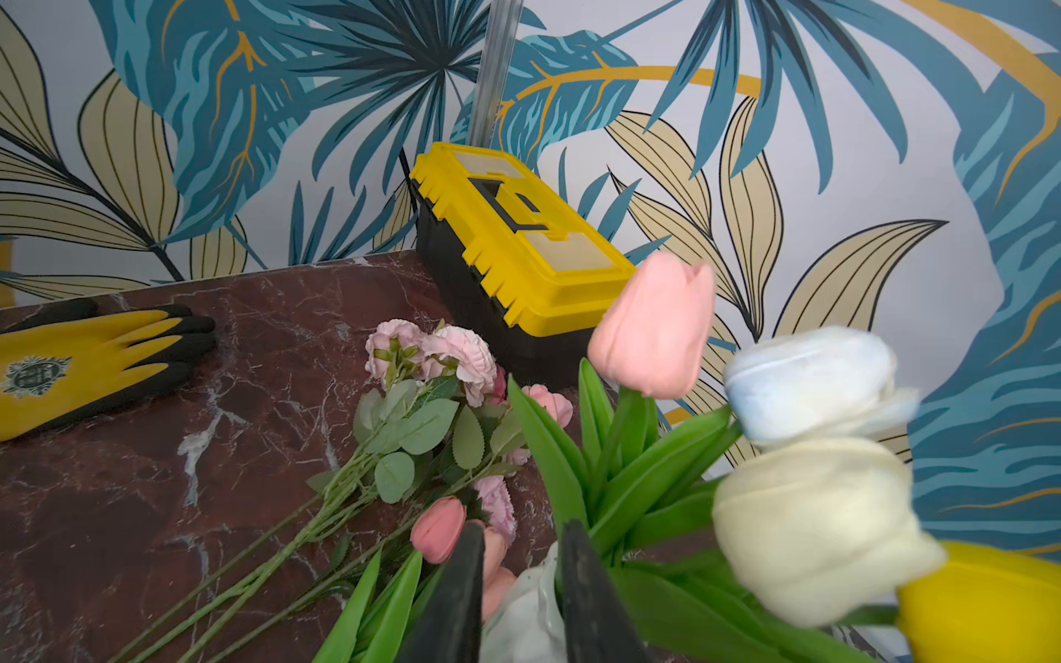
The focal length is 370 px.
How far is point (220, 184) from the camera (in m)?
0.479
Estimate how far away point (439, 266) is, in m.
0.561
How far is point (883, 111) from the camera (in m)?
0.333
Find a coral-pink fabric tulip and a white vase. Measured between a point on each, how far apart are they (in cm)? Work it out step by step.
Coral-pink fabric tulip: pixel (654, 330), depth ≈ 11.0 cm
White vase: pixel (525, 627), depth ≈ 17.9 cm
Difference in the image plane ≈ 13.9 cm
Depth difference = 17.9 - 11.0 = 6.9 cm
Total distance = sqrt(difference in the image plane^2 + depth difference^2) = sqrt(13.9^2 + 6.9^2) = 15.5 cm
